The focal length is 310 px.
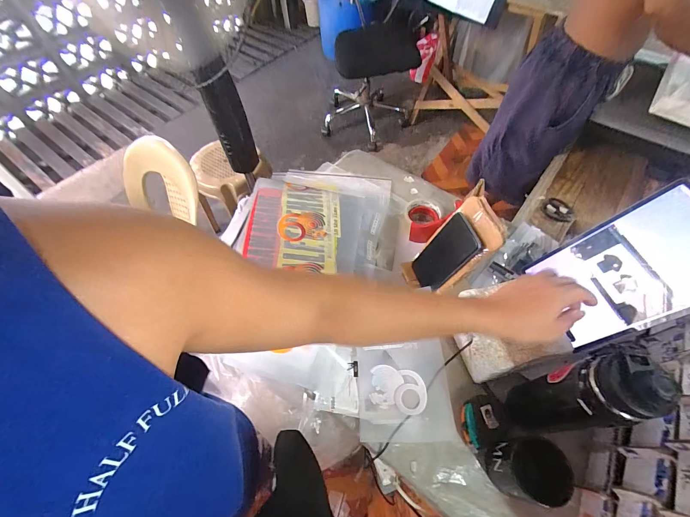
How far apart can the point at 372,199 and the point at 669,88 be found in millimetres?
794

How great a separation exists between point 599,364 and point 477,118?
2.283 m

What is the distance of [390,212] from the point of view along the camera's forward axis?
833mm

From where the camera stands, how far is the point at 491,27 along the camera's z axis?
6.007ft

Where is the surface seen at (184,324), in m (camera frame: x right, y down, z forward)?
(-0.107, 0.044, 0.205)

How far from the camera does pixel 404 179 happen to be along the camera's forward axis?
2.898ft

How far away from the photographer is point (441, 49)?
2326 millimetres

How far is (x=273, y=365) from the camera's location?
56.8cm

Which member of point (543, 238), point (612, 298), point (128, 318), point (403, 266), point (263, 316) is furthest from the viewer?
point (543, 238)

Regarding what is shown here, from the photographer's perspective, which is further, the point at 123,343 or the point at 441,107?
the point at 441,107

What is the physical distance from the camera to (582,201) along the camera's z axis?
0.887 m

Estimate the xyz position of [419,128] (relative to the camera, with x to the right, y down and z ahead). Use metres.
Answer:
(0.612, -1.061, 2.517)

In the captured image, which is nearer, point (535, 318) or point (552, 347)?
point (535, 318)

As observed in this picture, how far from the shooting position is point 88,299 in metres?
0.155

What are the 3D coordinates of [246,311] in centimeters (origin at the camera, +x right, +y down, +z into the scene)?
(-8.2, 4.4, 25.7)

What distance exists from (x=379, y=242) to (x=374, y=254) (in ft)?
0.129

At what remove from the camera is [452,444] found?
53.9cm

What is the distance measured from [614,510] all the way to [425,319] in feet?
1.250

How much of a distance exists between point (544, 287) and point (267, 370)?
467 mm

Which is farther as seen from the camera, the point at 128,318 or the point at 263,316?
the point at 263,316

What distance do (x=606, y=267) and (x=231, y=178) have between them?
4.384ft

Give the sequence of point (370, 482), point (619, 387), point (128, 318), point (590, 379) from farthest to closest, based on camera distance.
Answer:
point (370, 482) → point (590, 379) → point (619, 387) → point (128, 318)

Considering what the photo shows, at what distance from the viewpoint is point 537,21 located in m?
1.485
